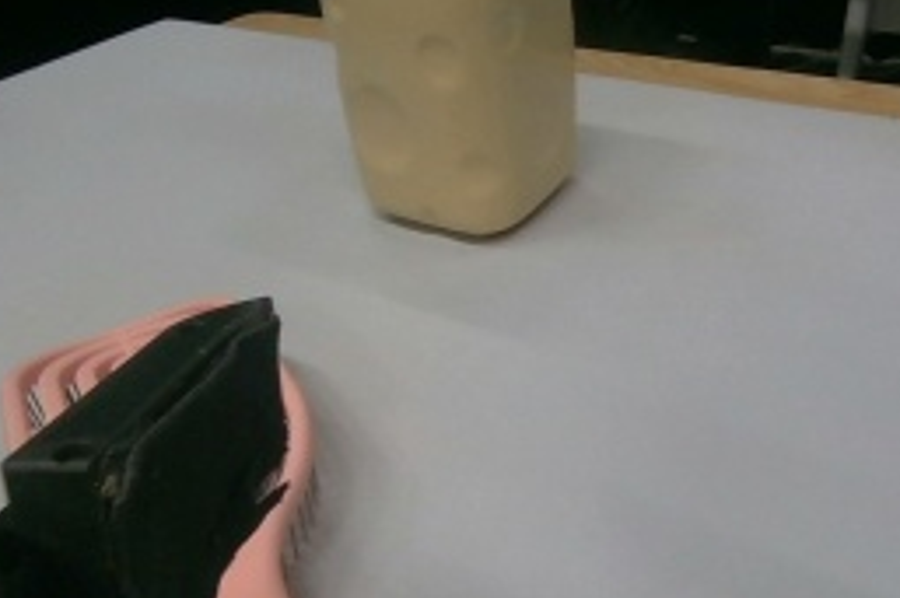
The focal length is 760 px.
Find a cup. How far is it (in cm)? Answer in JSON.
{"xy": [446, 8], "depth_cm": 27.0}
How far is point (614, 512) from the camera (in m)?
0.214
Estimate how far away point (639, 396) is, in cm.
25.1
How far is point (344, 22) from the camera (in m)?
0.293
